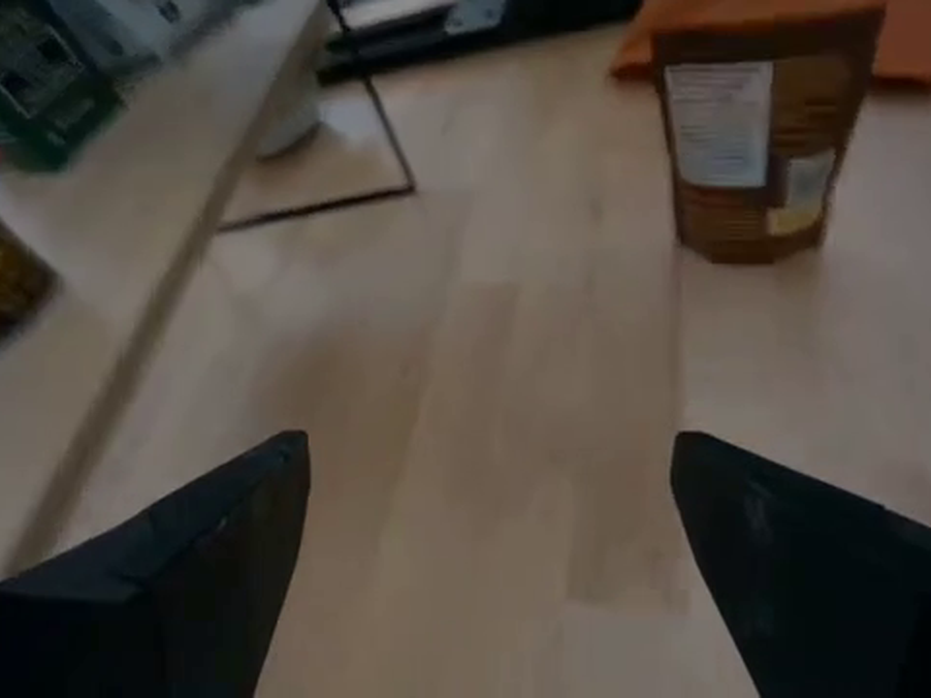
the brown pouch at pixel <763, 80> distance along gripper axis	17.3 cm
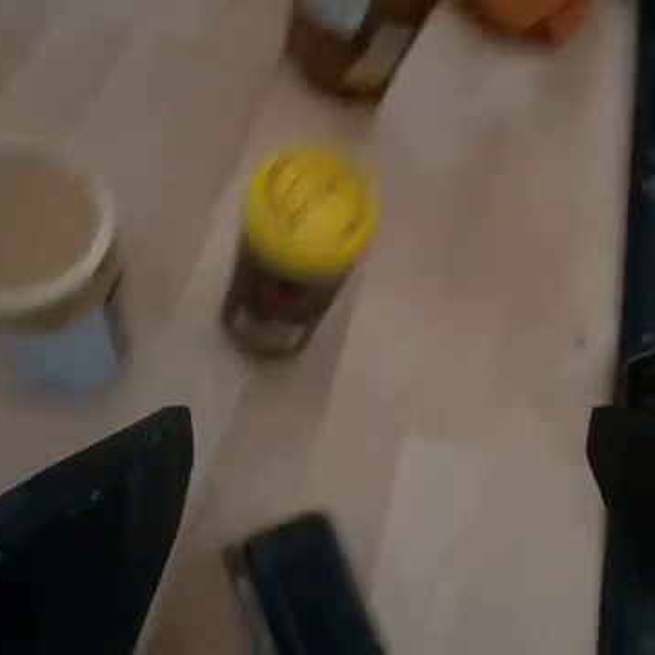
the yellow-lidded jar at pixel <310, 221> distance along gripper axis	10.9 cm
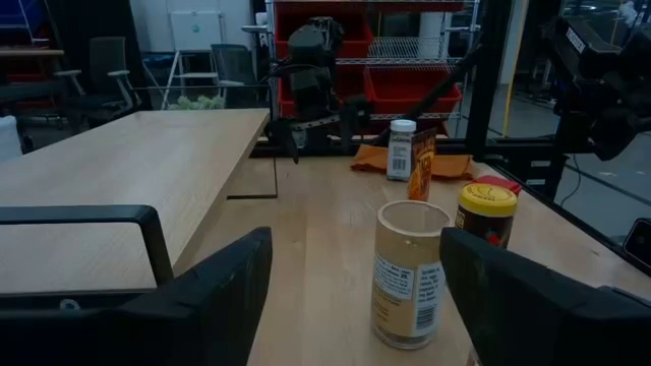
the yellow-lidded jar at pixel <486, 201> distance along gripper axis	17.2 cm
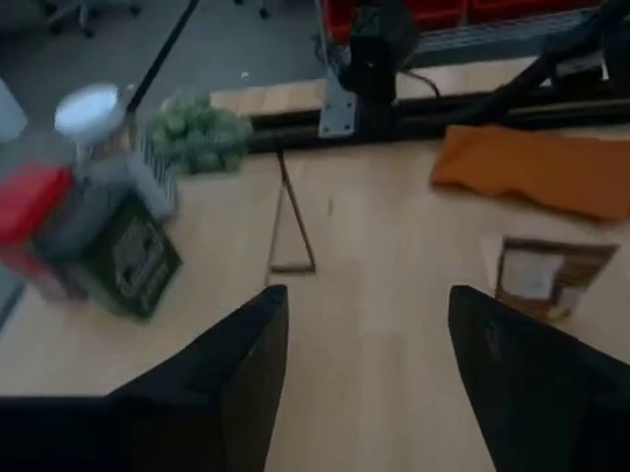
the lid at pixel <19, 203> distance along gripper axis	17.1 cm
